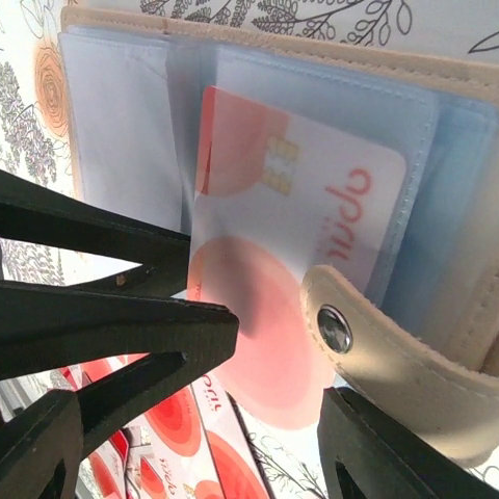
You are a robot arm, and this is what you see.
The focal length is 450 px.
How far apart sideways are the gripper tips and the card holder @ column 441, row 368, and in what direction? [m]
right 0.038 metres

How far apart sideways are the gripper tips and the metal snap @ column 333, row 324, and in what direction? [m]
right 0.025 metres

